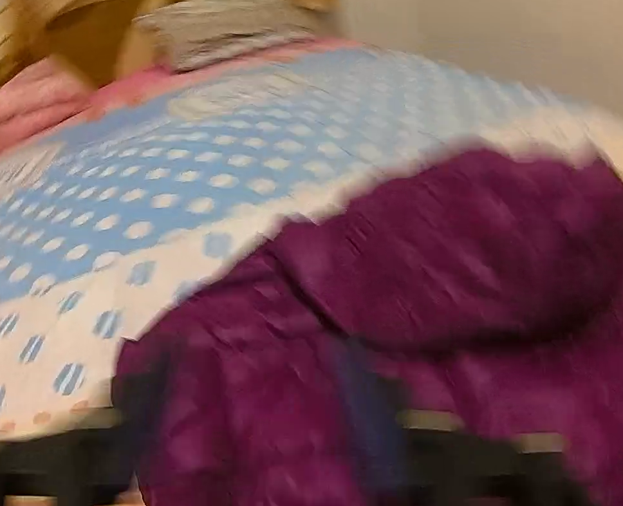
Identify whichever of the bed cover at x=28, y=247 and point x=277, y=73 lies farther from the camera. point x=277, y=73
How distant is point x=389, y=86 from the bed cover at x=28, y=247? about 65.3cm
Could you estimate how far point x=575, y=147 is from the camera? about 43.8cm
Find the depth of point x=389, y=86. about 69.2cm
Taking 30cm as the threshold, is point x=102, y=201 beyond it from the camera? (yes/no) yes
